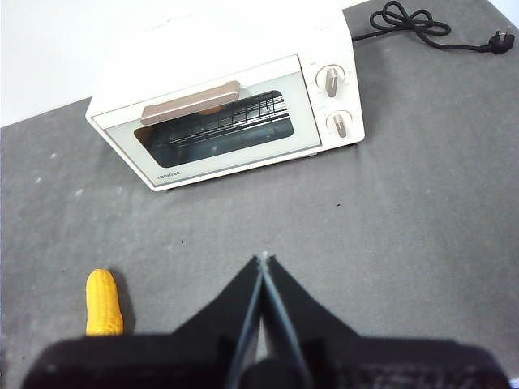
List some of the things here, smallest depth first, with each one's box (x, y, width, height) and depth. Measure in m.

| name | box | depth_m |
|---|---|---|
| white toaster oven | [86, 0, 278, 190] | 0.458 |
| yellow corn cob | [86, 269, 37, 67] | 0.487 |

